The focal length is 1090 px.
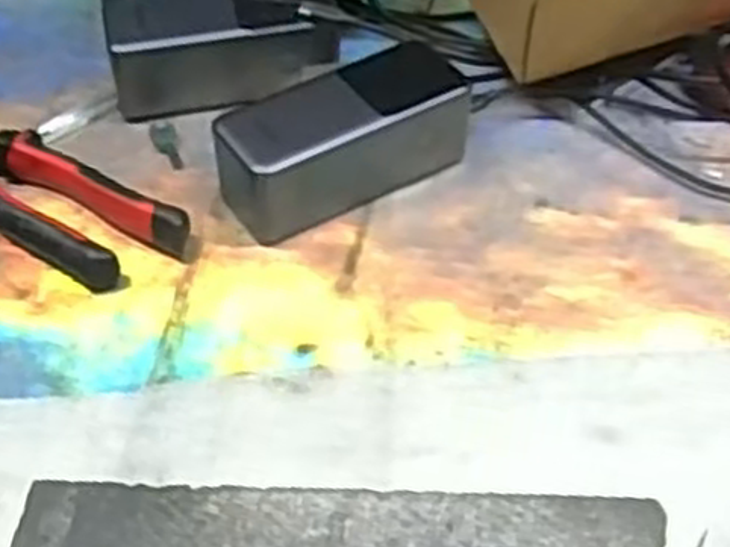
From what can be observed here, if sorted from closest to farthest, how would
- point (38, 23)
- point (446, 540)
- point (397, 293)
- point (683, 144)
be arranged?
point (446, 540), point (397, 293), point (683, 144), point (38, 23)

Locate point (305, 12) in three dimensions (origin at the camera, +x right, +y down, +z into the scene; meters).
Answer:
(-0.034, -0.143, 0.610)

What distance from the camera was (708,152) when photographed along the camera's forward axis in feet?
1.991

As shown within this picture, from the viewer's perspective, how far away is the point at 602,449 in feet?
1.549

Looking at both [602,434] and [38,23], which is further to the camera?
[38,23]

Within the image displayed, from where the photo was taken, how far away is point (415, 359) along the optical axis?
507 millimetres

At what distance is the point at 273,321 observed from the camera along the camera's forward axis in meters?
0.522

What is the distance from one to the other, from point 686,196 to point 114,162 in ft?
1.003

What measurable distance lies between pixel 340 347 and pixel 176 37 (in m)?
0.205

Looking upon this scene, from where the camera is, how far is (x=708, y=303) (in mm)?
529

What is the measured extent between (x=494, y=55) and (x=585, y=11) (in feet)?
0.240

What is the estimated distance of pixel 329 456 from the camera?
0.467 metres

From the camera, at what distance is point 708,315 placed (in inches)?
20.61

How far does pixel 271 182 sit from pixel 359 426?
0.130 m

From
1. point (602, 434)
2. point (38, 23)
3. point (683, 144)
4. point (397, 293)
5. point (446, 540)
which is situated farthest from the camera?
point (38, 23)

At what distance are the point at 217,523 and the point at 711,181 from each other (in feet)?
1.120

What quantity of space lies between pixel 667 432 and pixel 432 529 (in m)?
0.144

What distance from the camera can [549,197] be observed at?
1.908 ft

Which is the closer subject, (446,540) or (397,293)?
(446,540)

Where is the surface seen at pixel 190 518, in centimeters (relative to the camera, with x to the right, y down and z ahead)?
(-6.3, 8.8, 38.3)

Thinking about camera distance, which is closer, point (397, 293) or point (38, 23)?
point (397, 293)

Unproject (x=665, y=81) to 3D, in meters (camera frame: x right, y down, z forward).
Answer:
(0.167, -0.107, 0.633)

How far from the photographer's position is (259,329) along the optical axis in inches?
20.42
